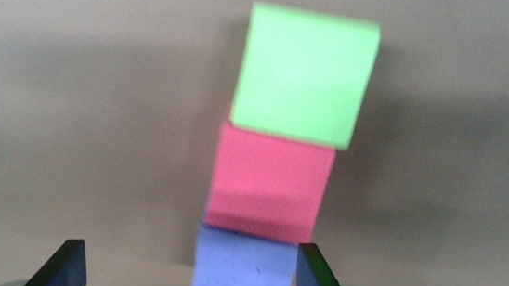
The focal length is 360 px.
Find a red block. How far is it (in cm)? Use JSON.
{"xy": [270, 178], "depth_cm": 19.5}
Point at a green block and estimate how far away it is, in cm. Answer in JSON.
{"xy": [307, 60], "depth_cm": 17.1}
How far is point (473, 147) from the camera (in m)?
0.23
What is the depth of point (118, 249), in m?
0.29
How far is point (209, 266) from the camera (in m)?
0.21
